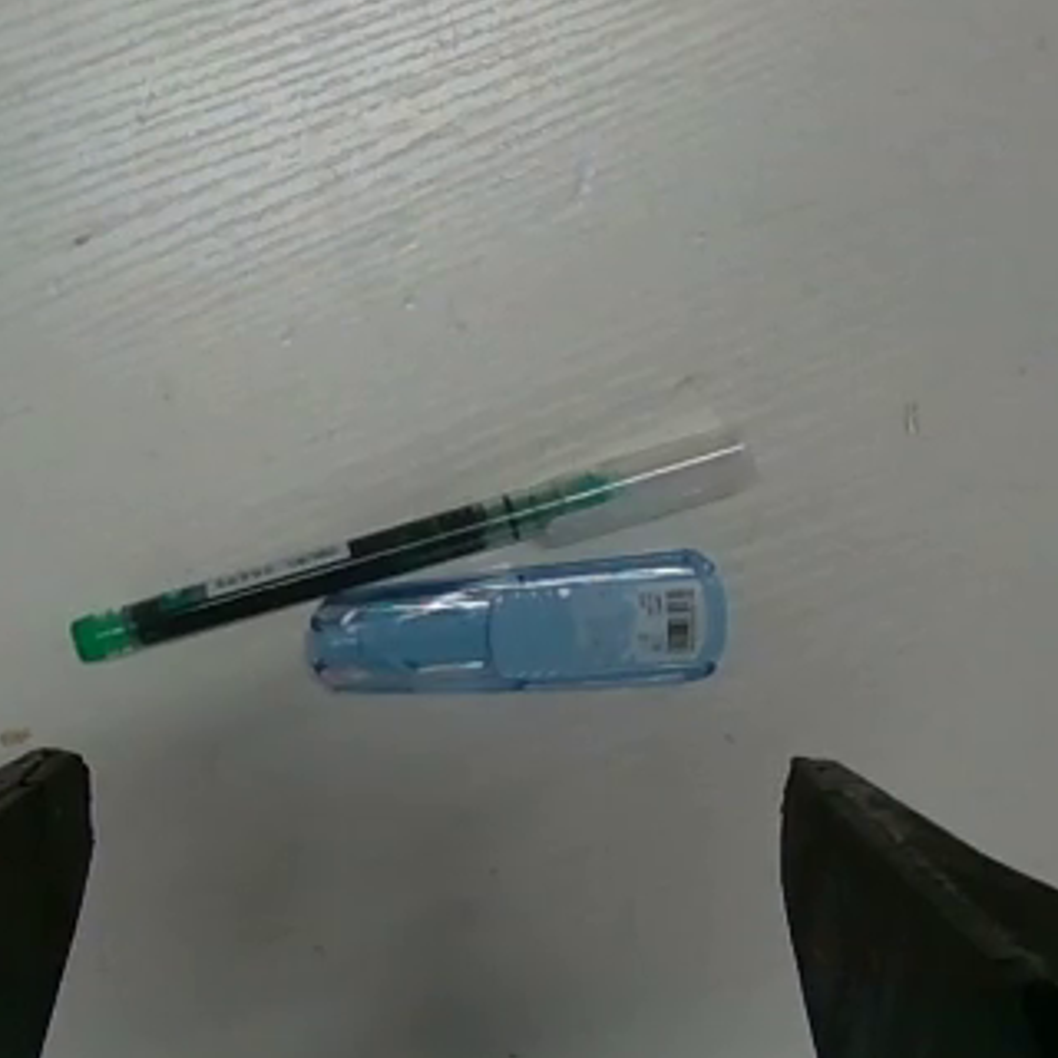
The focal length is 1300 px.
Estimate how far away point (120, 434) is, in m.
0.26
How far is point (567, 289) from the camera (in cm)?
26.2
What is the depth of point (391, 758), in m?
0.28
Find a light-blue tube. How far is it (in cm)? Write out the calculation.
Pixel: (626, 619)
Opposite edges: (308, 639), (727, 614)
Span in pixels = √((727 - 308)² + (639 - 614)²) = 420 px
Actual span ≈ 8.6 cm
Distance = focal length × actual span / span in pixels = 1300 × 8.6 / 420 = 26.6 cm
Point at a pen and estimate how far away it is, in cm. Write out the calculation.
Pixel: (619, 494)
Opposite edges: (76, 652), (748, 455)
Span in pixels = √((748 - 76)² + (652 - 455)²) = 700 px
Actual span ≈ 14.6 cm
Distance = focal length × actual span / span in pixels = 1300 × 14.6 / 700 = 27.1 cm
